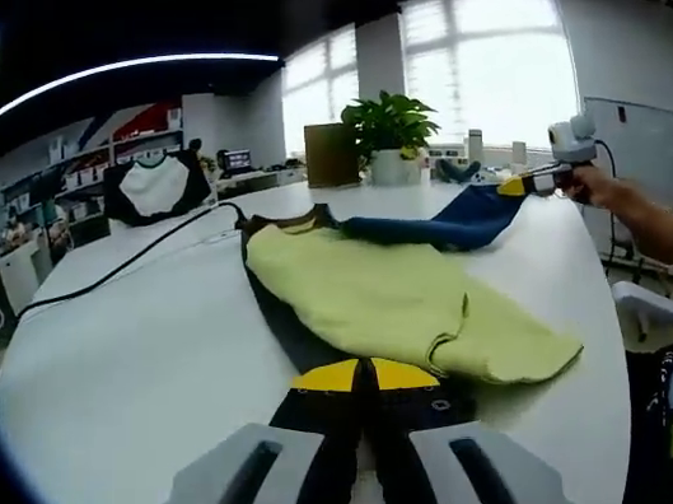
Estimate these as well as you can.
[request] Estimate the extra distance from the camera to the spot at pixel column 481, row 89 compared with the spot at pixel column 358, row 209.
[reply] 49 inches
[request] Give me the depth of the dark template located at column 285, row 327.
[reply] 8 inches
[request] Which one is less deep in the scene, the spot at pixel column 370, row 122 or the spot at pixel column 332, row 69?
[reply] the spot at pixel column 370, row 122
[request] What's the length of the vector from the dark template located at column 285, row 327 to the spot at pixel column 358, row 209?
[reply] 17 inches
